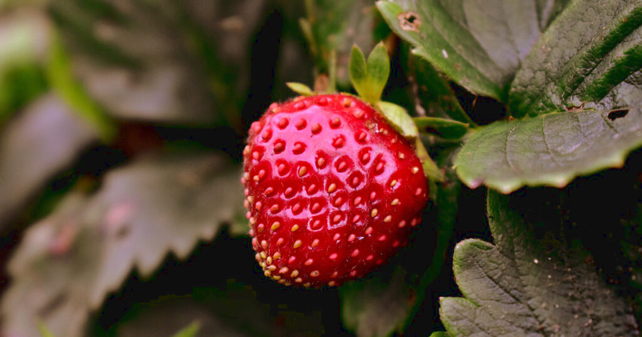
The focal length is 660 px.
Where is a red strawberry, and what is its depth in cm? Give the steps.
Pixel: (328, 190)
Opposite edges: (326, 283), (333, 94)
Size in the image = √((333 - 326)² + (283 - 94)²) = 189 px
Real size ≈ 2.8 cm
Distance from the camera = focal length × real size / size in the image = 660 × 2.8 / 189 = 9.8 cm
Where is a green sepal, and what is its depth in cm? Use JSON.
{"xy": [370, 72], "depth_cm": 9.9}
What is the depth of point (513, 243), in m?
0.089
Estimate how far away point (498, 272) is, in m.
0.089
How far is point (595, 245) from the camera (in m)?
0.087
